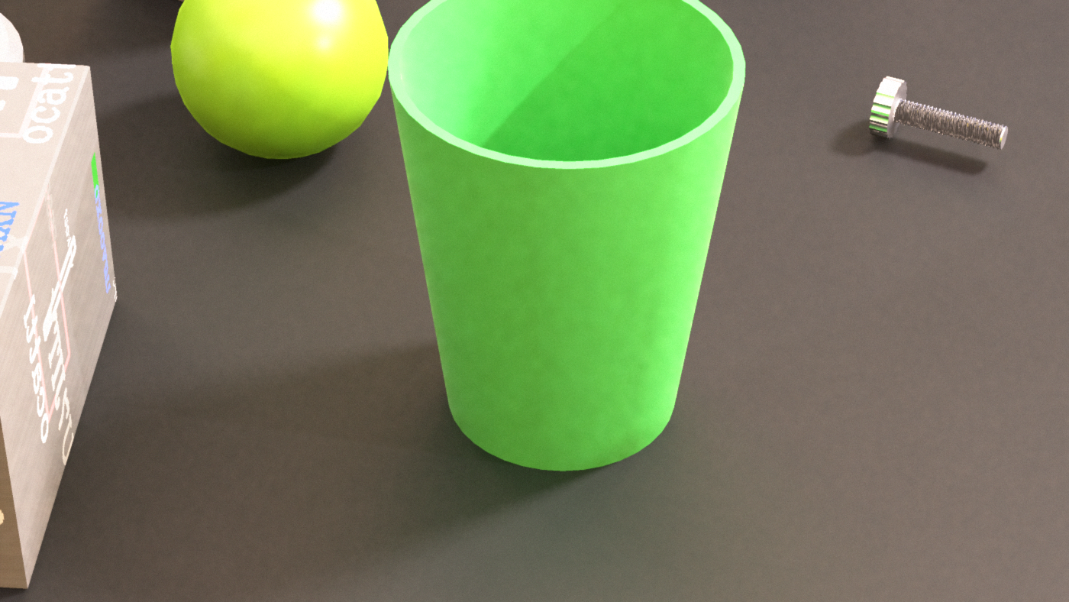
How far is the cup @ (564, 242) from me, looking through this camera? Depth: 0.680 m.
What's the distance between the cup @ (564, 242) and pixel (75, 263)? Just about 0.148 m.
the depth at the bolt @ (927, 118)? Looks like 0.855 m.
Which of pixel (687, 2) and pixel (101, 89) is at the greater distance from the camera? It's pixel (101, 89).
